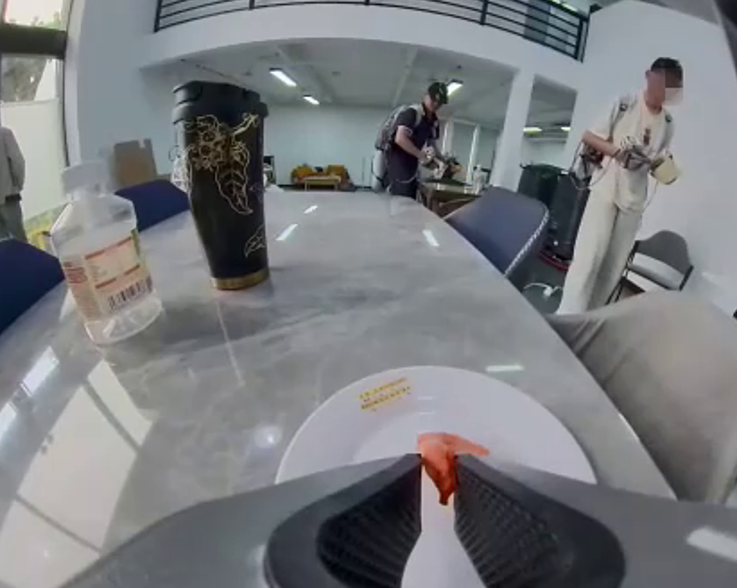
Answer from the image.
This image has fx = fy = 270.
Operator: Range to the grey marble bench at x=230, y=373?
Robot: Maybe 7.4in.
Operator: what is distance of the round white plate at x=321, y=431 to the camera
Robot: 5.4in, roughly.
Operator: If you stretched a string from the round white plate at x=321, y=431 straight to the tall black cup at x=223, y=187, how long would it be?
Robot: 9.4in or so.
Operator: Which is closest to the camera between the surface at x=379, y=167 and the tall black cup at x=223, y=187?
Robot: The tall black cup at x=223, y=187 is closer.
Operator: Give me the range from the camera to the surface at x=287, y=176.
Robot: Looks like 292.8in.
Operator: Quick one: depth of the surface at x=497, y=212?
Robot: 23.3in, roughly.
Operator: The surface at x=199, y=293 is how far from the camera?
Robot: Looks like 11.8in.
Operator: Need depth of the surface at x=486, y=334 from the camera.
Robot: Estimated at 8.6in.
